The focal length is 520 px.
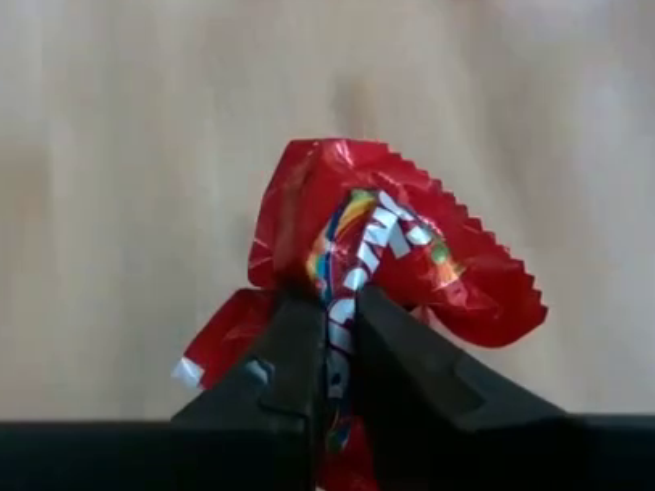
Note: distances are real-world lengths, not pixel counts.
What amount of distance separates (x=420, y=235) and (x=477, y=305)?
1.8cm

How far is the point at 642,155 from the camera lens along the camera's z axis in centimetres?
16.2

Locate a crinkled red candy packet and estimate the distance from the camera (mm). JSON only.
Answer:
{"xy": [388, 268], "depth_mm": 103}

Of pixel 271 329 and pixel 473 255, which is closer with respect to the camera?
pixel 271 329

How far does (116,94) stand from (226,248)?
0.06 m

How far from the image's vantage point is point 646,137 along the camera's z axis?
0.16 m

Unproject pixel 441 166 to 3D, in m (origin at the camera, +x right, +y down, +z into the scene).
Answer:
(0.033, -0.023, 0.155)

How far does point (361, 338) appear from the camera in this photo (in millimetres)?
92

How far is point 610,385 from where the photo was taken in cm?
14.1

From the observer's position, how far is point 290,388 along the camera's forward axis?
0.210ft

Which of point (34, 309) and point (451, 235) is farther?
point (34, 309)

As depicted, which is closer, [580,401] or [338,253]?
[338,253]

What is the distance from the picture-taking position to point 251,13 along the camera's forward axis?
0.17 meters

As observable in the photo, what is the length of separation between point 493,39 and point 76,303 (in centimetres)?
15.0

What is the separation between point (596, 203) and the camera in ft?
0.51

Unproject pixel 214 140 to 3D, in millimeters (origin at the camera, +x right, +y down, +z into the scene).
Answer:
(-33, -31, 152)

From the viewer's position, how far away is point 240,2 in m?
0.17

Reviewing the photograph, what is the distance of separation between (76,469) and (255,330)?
0.07 metres
